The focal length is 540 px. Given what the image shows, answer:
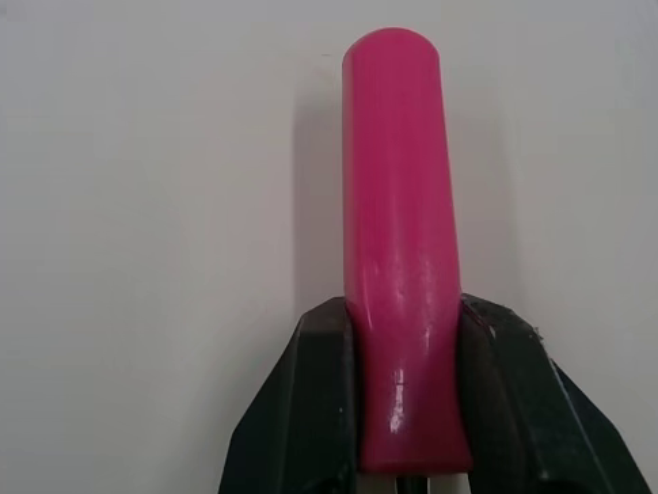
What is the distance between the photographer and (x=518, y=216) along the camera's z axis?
0.118m

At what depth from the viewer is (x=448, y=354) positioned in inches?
3.21

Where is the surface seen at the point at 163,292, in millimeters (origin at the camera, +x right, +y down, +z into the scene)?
(-31, 9, 102)

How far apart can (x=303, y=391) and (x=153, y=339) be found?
0.043m

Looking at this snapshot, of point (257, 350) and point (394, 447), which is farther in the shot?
point (257, 350)

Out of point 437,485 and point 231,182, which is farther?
point 231,182

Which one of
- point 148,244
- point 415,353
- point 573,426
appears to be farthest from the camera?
point 148,244

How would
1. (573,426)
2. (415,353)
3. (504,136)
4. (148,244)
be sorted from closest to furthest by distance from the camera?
(573,426) < (415,353) < (148,244) < (504,136)

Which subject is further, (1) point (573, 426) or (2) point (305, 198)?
(2) point (305, 198)

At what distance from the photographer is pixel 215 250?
0.352 ft

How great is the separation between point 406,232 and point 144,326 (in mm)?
51

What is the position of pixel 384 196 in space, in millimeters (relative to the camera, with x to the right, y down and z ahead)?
(10, -9, 93)

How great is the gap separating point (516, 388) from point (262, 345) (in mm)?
49

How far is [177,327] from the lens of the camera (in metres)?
0.099

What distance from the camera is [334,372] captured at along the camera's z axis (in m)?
0.069

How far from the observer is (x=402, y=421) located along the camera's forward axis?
76 mm

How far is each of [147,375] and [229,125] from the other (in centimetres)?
5.7

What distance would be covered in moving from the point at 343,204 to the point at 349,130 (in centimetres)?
1.5

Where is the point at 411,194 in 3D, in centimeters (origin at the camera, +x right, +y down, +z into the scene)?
(1.4, -0.9, 9.3)

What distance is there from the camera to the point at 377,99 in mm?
102

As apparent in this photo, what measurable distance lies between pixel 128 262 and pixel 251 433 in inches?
2.09

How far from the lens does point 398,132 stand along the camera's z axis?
0.322 feet

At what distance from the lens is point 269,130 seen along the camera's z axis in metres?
0.122
